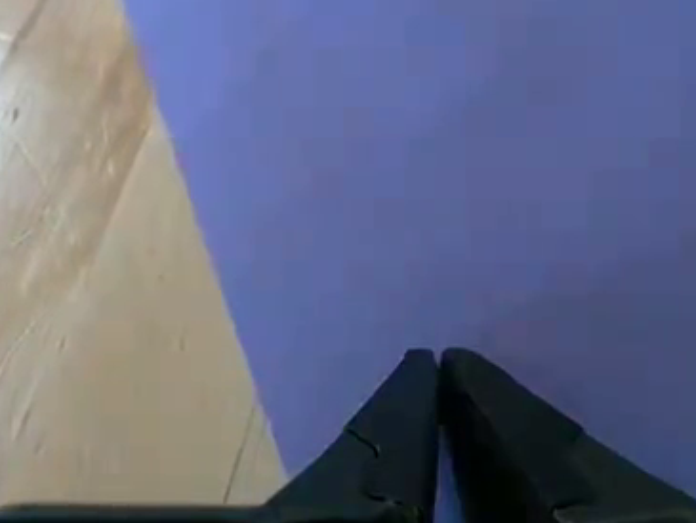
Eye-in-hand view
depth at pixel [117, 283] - 12.9 centimetres
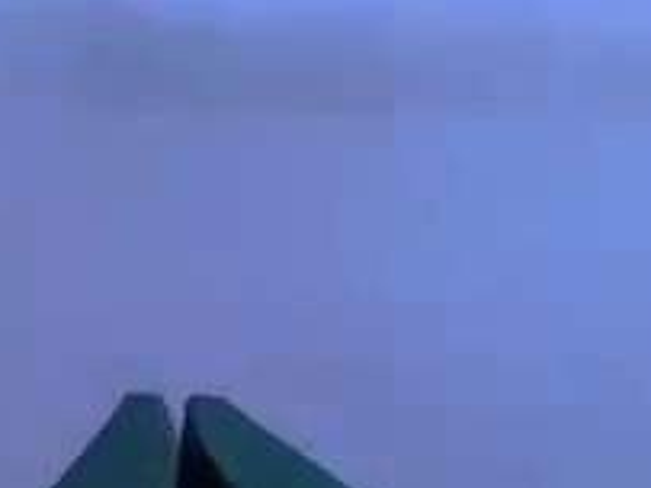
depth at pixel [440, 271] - 17.0 centimetres
